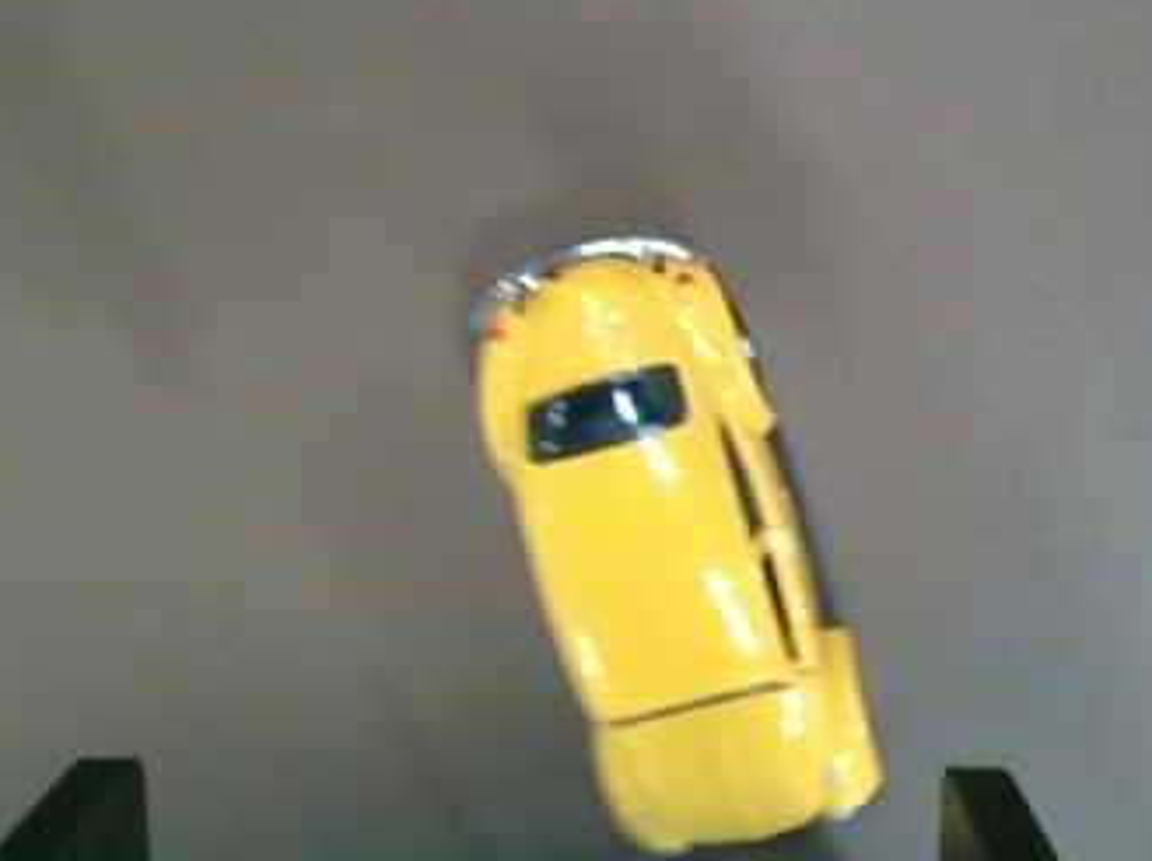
- How far should the jaws open to grab the car, in centimetres? No need to be exact. Just the number.
= 4
- Please tell me how long the car is. In centimetres, please. No need to be exact. Just the number.
= 10
- Where along the depth axis is the car, counting from the camera, in centimetres? No need to be exact. Just the number.
= 21
